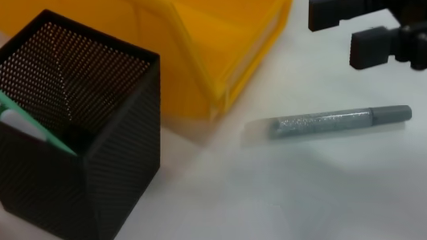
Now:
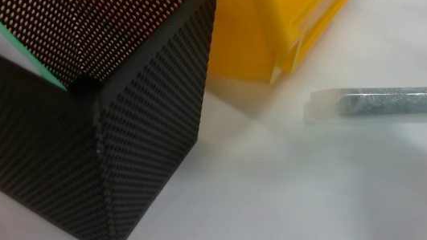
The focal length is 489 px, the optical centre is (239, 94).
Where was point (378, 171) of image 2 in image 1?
[294, 178]
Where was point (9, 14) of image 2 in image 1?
[19, 94]
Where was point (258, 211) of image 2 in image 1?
[206, 215]
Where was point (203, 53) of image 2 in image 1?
[155, 110]
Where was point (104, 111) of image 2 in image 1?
[91, 161]
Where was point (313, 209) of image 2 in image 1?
[246, 210]
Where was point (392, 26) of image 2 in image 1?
[308, 64]
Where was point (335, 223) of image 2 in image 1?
[263, 219]
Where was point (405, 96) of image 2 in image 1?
[313, 120]
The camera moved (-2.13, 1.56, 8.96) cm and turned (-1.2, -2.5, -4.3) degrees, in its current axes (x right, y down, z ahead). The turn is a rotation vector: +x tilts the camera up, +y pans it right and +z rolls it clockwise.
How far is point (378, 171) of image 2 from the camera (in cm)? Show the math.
Match in image 1: (294, 178)
Lens distortion: small
Without the rotation = (294, 178) rotated by (1.2, 2.5, 4.3) degrees = (309, 173)
Shift in x = 309 - 378 = -69 px
Pixels from centre = 309 - 239 = 70 px
Depth = (focal length · move right - pixels from centre · move ahead) / shift = (489 · (-2.13) - 70 · 8.96) / (-69) = (-1041.57 - 627.2) / (-69) = -1668.77 / (-69) = 24.2 cm
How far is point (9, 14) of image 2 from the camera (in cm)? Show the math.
Match in image 1: (19, 94)
Lens distortion: small
Without the rotation = (19, 94) rotated by (1.2, 2.5, 4.3) degrees = (45, 68)
Shift in y = 68 - 14 = 54 px
Pixels from centre = 68 - 94 = -26 px
Depth = (focal length · move down - pixels from centre · move ahead) / shift = (489 · 1.56 - (-26) · 8.96) / 54 = (762.84 - (-232.96)) / 54 = 995.8 / 54 = 18.4 cm
